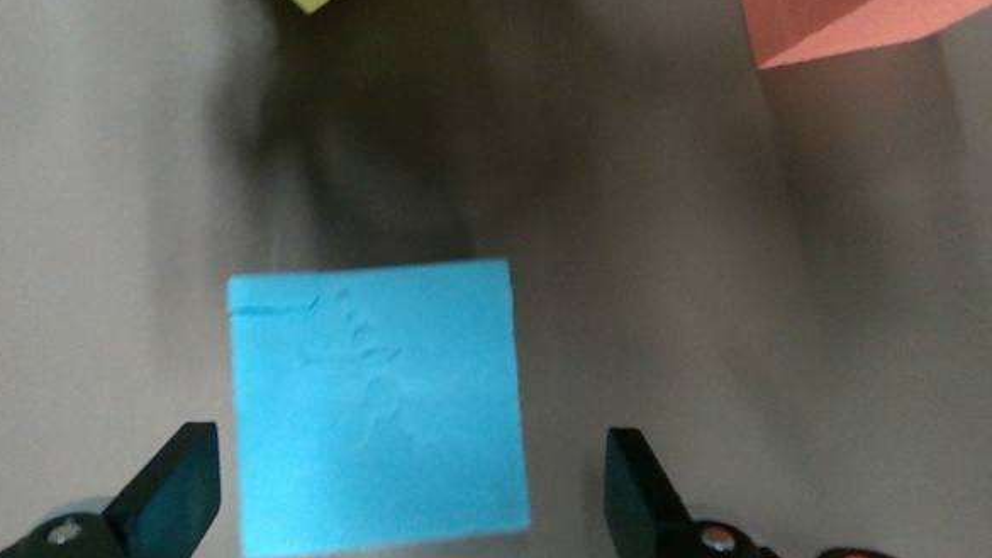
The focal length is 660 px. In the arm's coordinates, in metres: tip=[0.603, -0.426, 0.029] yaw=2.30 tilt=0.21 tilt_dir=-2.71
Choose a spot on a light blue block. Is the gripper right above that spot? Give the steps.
Light blue block: pixel (373, 412)
Spot straight below the gripper: (413, 462)
Offset right in the picture ~ -0.008 m
Offset up in the picture ~ 0.018 m
Picture right, in the arm's axes = (cos(yaw), sin(yaw)) = (cos(2.30), sin(2.30)) = (-0.666, 0.746)
Picture up, in the arm's axes = (-sin(yaw), cos(yaw)) = (-0.746, -0.666)
Move = offset right * picture right + offset up * picture up = -0.008 * (-0.666, 0.746) + 0.018 * (-0.746, -0.666) = (-0.008, -0.018) m
Target = tip + move = (0.603, -0.426) + (-0.008, -0.018) = (0.595, -0.444) m
Length of the move = sqrt((-0.008)**2 + (-0.018)**2) = 0.01970 m
Lined up (within 0.02 m)? 0.01970 < 0.02, so yes
